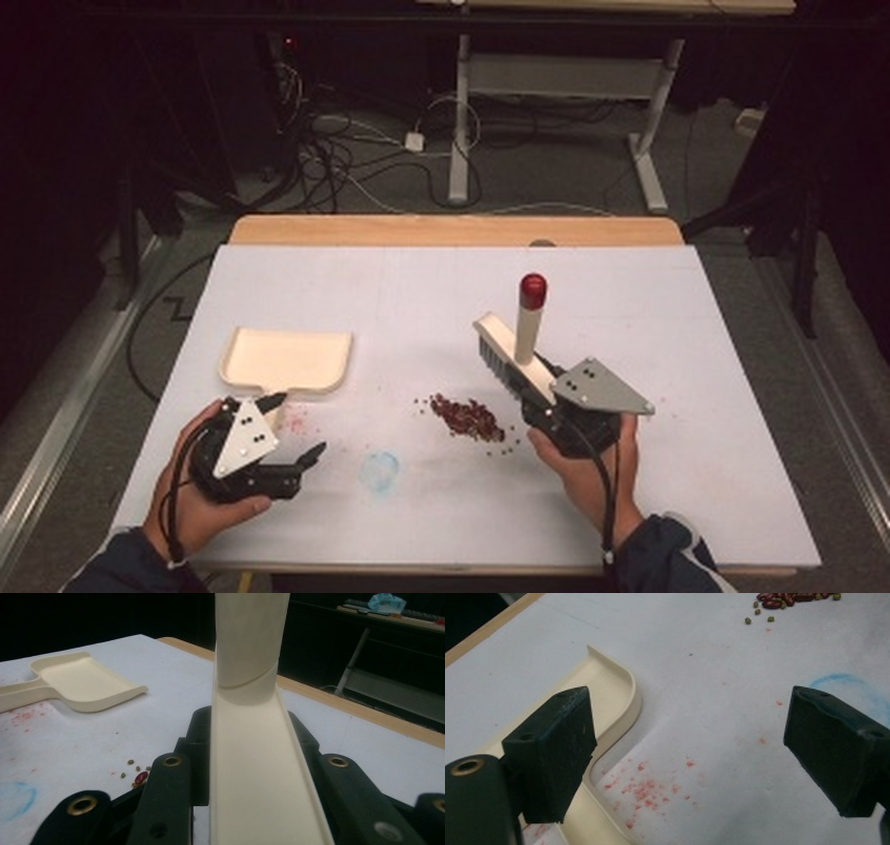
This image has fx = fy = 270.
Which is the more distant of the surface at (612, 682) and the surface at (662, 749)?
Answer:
surface at (612, 682)
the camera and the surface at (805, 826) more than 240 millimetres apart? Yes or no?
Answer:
no
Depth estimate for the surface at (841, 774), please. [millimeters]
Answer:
78
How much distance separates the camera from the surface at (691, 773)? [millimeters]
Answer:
163
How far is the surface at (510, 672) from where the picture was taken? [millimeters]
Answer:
292
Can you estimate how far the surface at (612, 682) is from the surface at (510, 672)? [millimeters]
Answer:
138
